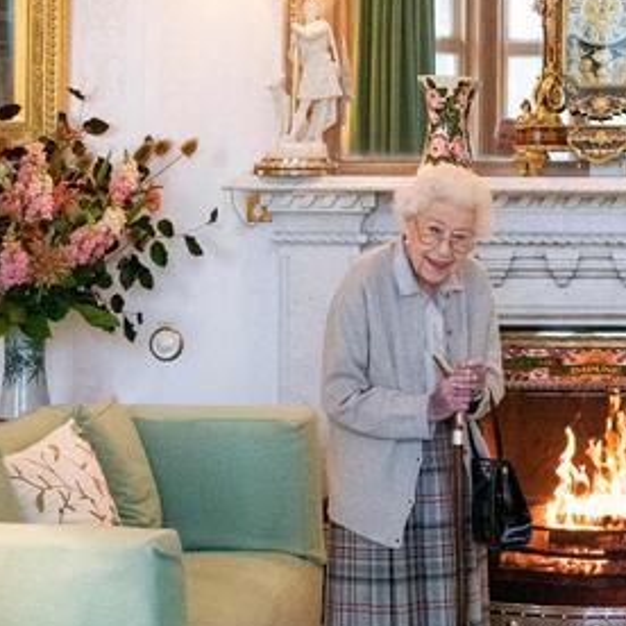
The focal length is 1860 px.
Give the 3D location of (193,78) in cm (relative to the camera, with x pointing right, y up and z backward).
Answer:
(-38, 75, -592)

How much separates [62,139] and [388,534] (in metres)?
2.13

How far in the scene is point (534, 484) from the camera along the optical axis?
610 centimetres

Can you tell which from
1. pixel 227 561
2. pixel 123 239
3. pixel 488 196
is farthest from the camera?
pixel 123 239

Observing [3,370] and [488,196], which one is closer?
[488,196]

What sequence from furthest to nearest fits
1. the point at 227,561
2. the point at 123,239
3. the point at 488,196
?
the point at 123,239 → the point at 227,561 → the point at 488,196

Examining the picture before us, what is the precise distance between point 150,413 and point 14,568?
1.67 metres

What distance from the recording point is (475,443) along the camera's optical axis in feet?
13.5

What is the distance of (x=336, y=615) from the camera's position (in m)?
4.08

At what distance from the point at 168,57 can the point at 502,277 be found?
1275 mm

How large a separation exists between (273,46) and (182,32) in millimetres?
296

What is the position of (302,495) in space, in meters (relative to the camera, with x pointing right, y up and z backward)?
(-0.03, -0.48, -4.97)

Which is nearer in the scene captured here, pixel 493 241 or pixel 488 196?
pixel 488 196

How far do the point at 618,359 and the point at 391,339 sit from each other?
78.6 inches

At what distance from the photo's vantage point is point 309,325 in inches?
230

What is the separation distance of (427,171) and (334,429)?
604 millimetres

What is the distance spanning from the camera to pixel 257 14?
19.3 feet

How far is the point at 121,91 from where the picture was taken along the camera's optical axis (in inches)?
234

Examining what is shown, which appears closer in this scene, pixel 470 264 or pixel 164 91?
pixel 470 264

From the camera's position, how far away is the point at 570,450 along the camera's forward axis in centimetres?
606

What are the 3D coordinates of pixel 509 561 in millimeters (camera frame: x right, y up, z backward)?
(621, -781, -5951)

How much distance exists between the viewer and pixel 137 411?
507 cm

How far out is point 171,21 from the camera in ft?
19.4
